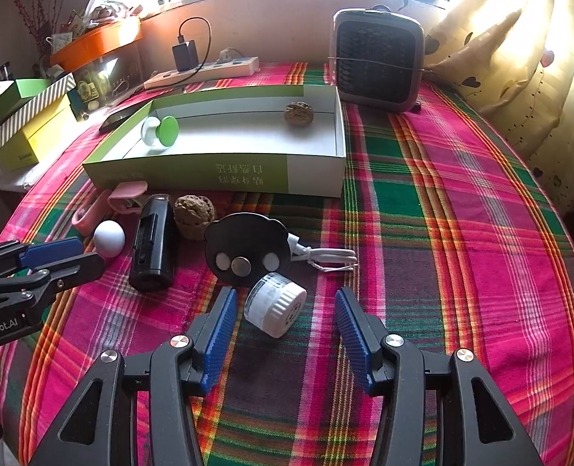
- pixel x=495, y=225 observed depth: 15.3 centimetres
- pixel x=456, y=167 observed depth: 20.1 centimetres
- pixel x=257, y=118 observed depth: 25.8 centimetres
- pixel x=318, y=441 observed depth: 8.2 centimetres
- pixel x=379, y=328 observed depth: 8.4 centimetres
- pixel x=104, y=369 observed depth: 5.4 centimetres
- direct distance pixel x=104, y=369–pixel x=495, y=225: 25.6 centimetres
- range to pixel x=267, y=438: 8.4 centimetres
